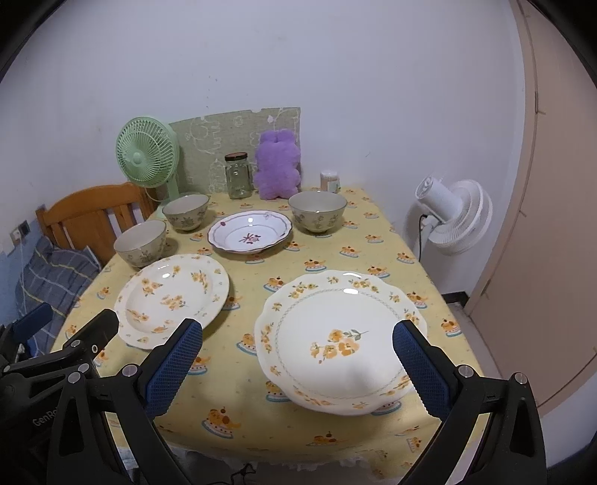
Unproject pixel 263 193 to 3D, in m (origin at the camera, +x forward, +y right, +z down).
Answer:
(0.669, -0.098, -0.187)

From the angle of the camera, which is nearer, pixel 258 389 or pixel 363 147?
pixel 258 389

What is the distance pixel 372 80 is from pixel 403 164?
12.80 inches

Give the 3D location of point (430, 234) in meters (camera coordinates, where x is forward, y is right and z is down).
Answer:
(0.708, 0.470, -0.075)

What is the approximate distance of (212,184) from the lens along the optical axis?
752 millimetres

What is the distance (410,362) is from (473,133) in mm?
1023

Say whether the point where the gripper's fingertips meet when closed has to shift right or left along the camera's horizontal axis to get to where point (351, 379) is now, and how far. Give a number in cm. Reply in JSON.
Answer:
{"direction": "right", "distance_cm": 6.1}

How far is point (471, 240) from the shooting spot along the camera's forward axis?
55.8 centimetres

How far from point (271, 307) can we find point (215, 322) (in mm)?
91

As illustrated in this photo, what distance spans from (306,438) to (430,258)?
106.6 cm

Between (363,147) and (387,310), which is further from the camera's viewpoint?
(363,147)

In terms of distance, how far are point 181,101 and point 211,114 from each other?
4.83 inches

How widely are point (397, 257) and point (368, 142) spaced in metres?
0.470

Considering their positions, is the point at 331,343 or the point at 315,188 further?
the point at 315,188

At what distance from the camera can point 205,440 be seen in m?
0.169

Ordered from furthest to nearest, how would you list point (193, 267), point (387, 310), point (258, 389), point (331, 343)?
point (193, 267) → point (387, 310) → point (331, 343) → point (258, 389)

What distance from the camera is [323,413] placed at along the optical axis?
0.202m

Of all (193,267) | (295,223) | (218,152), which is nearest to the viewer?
(193,267)

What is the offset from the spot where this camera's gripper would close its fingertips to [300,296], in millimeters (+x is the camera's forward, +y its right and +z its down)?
(195, 4, 21)

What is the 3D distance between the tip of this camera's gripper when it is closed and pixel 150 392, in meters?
0.089

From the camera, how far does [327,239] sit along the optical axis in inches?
19.19

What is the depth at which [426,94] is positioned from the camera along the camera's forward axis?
0.569m

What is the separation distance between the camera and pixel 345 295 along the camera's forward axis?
0.332 m

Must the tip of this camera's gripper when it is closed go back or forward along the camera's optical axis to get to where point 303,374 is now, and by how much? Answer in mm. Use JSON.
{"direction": "forward", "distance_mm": 109}

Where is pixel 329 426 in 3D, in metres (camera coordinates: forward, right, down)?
(0.190, 0.034, 0.177)

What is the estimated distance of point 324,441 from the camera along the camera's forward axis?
0.176m

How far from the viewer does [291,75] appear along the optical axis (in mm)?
557
